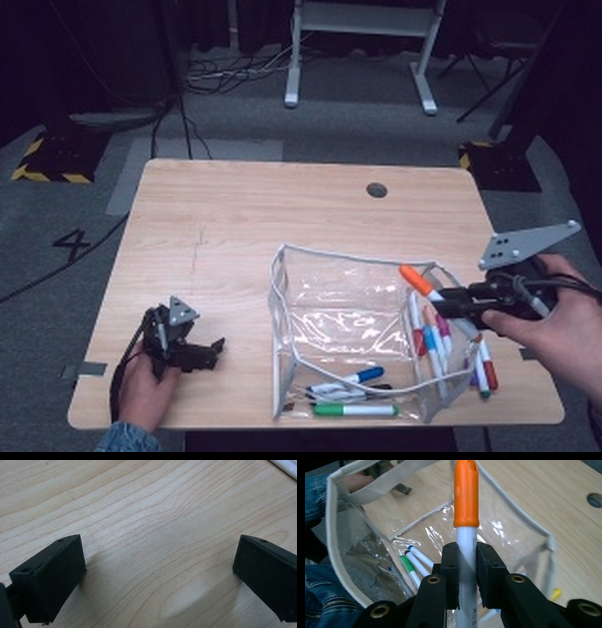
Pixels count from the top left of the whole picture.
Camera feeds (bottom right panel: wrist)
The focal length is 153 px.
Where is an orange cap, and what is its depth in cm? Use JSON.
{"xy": [466, 495], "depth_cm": 11.0}
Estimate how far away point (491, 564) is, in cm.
8.0
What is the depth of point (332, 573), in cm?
34.6
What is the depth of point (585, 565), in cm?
33.8
